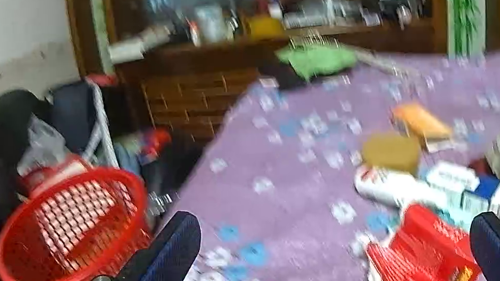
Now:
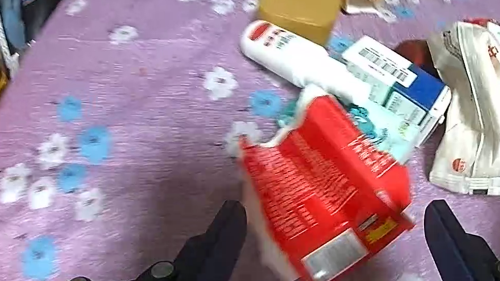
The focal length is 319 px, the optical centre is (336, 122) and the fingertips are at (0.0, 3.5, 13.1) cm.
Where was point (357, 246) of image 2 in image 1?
out of view
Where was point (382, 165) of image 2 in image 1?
[457, 235]
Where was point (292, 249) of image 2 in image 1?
out of view
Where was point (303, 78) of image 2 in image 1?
[400, 199]
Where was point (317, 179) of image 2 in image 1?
[417, 258]
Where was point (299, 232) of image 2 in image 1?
out of view
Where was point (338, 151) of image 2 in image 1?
[428, 233]
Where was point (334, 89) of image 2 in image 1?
[422, 200]
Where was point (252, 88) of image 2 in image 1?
[367, 213]
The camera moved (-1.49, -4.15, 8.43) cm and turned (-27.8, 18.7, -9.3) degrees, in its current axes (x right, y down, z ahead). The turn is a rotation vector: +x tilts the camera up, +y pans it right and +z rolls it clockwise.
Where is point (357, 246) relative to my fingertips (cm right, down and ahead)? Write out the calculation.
Match in image 1: out of view, so can't triangulate
Depth ~ 15.5 cm
Right of the camera ~ 1.1 cm
Down from the camera ~ 6.4 cm
Offset = (right, down, depth) - fingertips = (1.1, 6.4, 15.5) - (0.0, 3.5, 13.1) = (1.1, 2.9, 2.4) cm
Between the fingers? no
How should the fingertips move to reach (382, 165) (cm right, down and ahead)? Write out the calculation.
Match in image 1: (457, 235)
Lens distortion: too large to triangulate
Depth ~ 14.6 cm
Right of the camera = (x - centre x) * depth / focal length = (382 - 336) * 14.6 / 319 = 2.1 cm
Down from the camera = (y - centre y) * depth / focal length = (165 - 122) * 14.6 / 319 = 2.0 cm
Offset = (right, down, depth) - fingertips = (2.1, 2.0, 14.6) - (0.0, 3.5, 13.1) = (2.1, -1.5, 1.5) cm
Between the fingers? no
